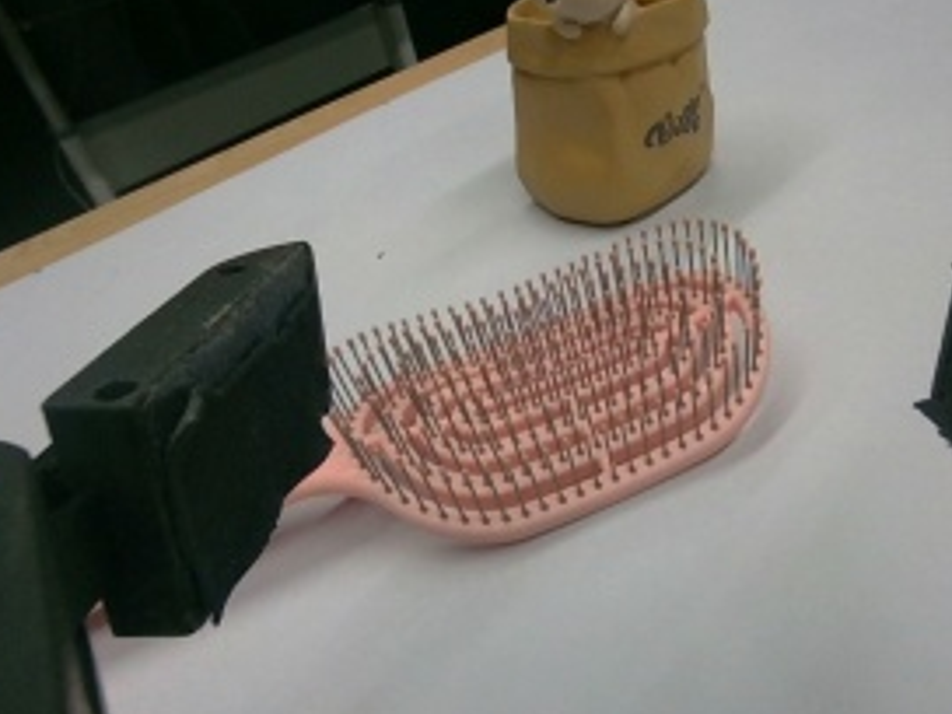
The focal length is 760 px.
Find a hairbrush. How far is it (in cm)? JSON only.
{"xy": [533, 400], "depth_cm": 20.7}
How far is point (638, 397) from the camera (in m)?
0.202
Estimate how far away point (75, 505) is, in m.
0.067
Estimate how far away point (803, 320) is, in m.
0.240
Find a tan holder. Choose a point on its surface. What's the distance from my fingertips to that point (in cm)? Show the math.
Where the fingertips would meet: at (646, 361), depth ≈ 11.2 cm
Tan holder: at (610, 89), depth ≈ 26.8 cm
Ahead = object depth − fingertip depth = 26.8 − 11.2 = 15.6 cm
Right of the fingertips ≈ 0.2 cm
Down from the fingertips ≈ -8.7 cm
Straight-line distance = √(ahead² + right² + down²) = √(15.6² + 0.2² + (-8.7)²) = 17.9 cm
